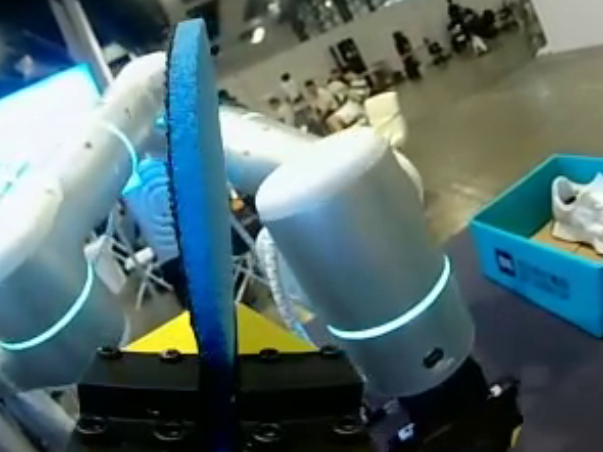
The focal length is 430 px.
depth from camera for the point at (217, 27)
Use centimeters. Roughly is fine. Write numbers in words. Answer: Six hundred forty-four centimetres.
At what distance from the camera does the point at (52, 58) appear? Use centimeters. Roughly is fine. Write numbers in words. Answer: Five hundred fifty centimetres.
Checking: how far is the point at (383, 279) from my camera right now? Use centimeters. Roughly is fine. Write numbers in words. Answer: Twenty-six centimetres.
What distance separates the point at (101, 54) from the camera? Use centimeters. Roughly is fine. Write numbers in words. Answer: Five hundred sixty-one centimetres.
the point at (135, 311) further than 950 centimetres from cam
(yes/no) Answer: No.
Judging from the image, how far is the point at (383, 279) from the point at (217, 27)? Use centimeters. Roughly is fine. Write numbers in words. Answer: Seven hundred fourteen centimetres.
